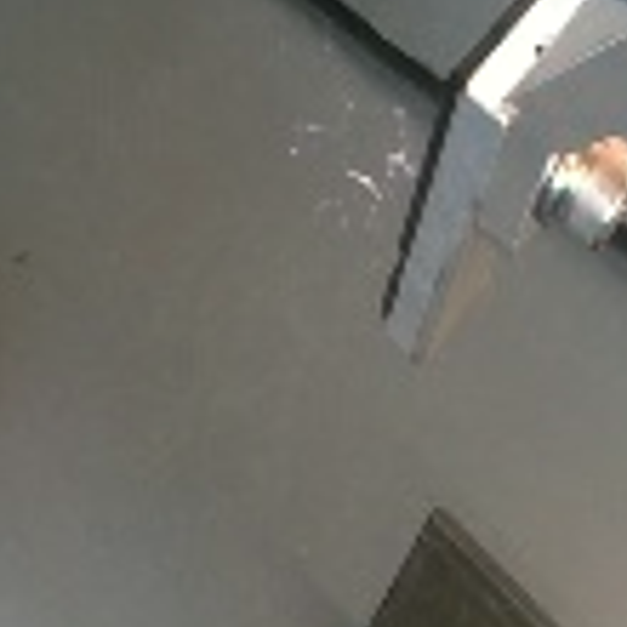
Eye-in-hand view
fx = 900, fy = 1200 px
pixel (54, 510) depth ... 242 millimetres.
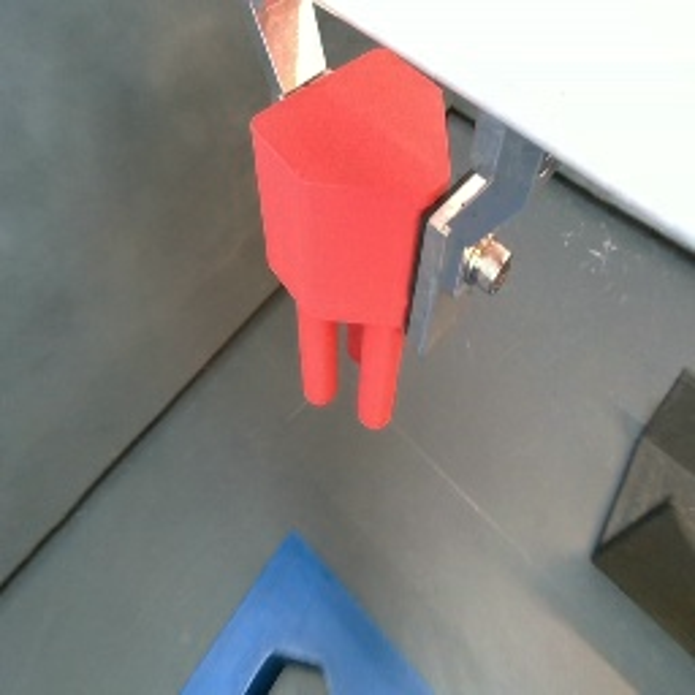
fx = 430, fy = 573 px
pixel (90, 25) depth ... 253 millimetres.
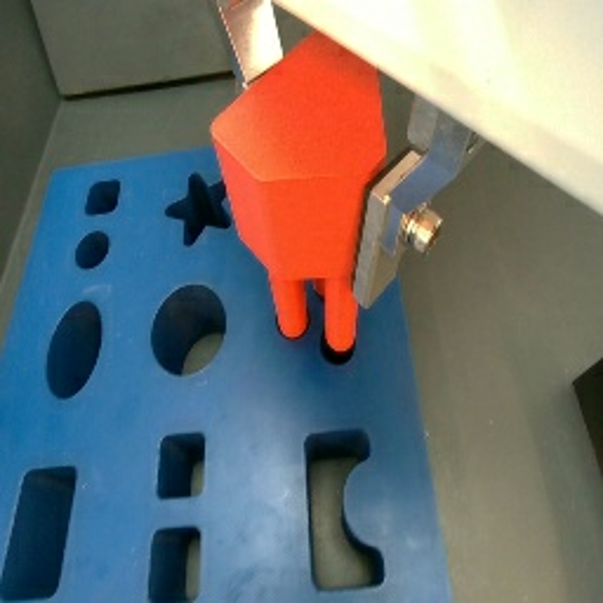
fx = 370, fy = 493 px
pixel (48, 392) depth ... 200 millimetres.
